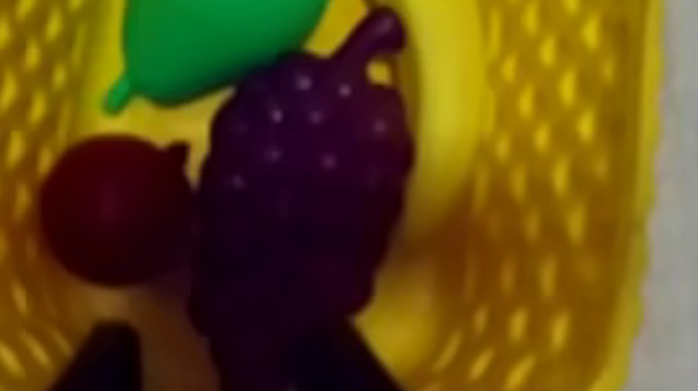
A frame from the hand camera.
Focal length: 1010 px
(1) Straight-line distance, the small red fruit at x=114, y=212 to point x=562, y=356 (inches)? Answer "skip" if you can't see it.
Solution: About 5.2 inches.
